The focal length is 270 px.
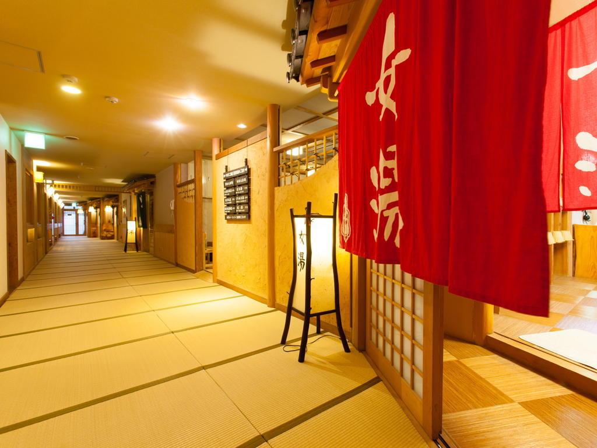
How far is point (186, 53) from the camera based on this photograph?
2664mm

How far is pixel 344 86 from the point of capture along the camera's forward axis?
2.21m

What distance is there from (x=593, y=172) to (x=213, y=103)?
393cm

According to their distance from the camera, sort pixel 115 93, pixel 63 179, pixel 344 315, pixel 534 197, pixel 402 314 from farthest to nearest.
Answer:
pixel 63 179 > pixel 115 93 > pixel 344 315 > pixel 402 314 > pixel 534 197

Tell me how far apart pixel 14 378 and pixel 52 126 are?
442 centimetres

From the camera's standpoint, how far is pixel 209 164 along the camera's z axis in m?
7.29

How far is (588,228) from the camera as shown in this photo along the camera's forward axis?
4805 mm

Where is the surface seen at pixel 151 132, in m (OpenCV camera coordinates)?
(-2.72, -1.69, 4.98)

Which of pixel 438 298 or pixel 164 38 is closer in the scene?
pixel 438 298

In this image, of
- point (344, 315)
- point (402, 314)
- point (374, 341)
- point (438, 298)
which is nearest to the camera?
point (438, 298)

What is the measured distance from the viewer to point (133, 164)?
786 cm

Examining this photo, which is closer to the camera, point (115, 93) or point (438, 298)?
point (438, 298)

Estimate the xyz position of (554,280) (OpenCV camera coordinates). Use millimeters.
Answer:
(4569, 1014, 4781)

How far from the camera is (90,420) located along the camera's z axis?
1616 millimetres

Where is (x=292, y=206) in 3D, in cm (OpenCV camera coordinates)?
(-7, -22, 348)

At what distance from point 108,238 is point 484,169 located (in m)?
21.5

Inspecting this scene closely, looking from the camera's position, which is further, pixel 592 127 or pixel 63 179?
pixel 63 179

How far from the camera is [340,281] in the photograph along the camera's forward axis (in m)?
2.85

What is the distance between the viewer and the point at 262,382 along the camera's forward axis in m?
2.01

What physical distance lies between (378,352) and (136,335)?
8.14 ft

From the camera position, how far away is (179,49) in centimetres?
260

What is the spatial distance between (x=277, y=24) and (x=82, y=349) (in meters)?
3.46

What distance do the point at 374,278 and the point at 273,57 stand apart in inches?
96.0
